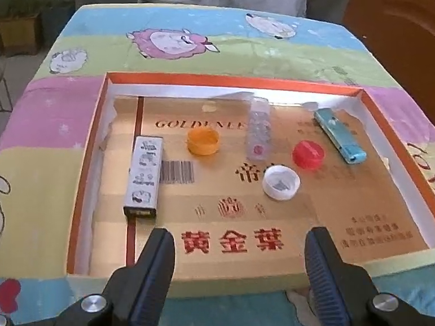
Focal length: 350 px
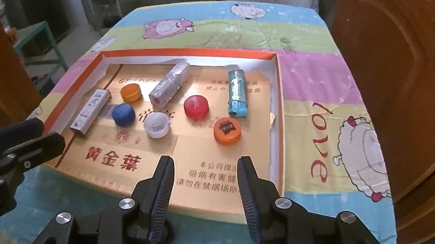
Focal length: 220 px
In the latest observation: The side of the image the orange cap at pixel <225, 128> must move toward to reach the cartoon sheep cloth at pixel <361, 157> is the right.
